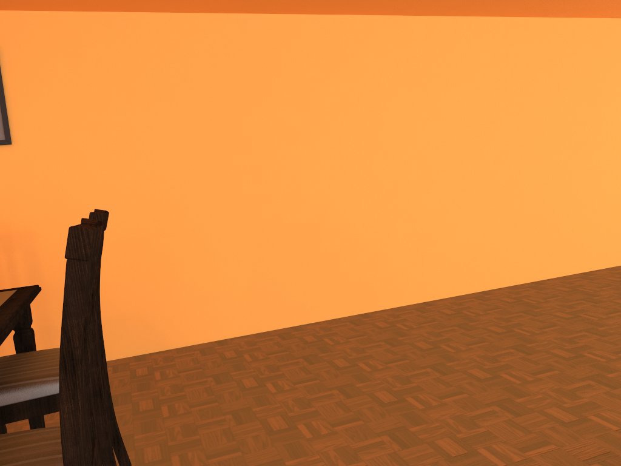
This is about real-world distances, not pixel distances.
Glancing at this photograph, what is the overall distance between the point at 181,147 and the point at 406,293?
5.16ft

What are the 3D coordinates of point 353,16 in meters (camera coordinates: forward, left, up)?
(3.04, -0.24, 1.22)

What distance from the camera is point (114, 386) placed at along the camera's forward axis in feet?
7.73

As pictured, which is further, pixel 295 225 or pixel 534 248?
pixel 534 248

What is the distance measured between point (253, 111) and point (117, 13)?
80cm

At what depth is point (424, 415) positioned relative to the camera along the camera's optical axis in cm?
183

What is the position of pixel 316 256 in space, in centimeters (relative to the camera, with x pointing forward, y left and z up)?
(307, -4, -14)

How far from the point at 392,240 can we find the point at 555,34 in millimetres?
1764

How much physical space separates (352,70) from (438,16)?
0.66 meters

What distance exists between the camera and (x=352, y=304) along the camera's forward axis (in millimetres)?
3162

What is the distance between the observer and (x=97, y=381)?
1.34 meters

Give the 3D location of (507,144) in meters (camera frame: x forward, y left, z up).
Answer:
(3.45, -1.26, 0.57)

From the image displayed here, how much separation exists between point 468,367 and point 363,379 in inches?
17.2

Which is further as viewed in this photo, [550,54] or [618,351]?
[550,54]

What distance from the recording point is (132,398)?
2.20m

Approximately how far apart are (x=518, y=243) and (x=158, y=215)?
90.0 inches

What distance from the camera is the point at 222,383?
2286 mm

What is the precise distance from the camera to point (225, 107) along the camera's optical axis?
2.83 m

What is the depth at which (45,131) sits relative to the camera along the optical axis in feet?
8.40

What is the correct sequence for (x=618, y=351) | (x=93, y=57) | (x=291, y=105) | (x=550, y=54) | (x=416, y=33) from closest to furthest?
(x=618, y=351), (x=93, y=57), (x=291, y=105), (x=416, y=33), (x=550, y=54)

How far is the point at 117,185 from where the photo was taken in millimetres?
2682

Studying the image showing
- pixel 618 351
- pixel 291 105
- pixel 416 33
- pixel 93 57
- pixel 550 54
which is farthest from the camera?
pixel 550 54

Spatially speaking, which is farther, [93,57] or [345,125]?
[345,125]
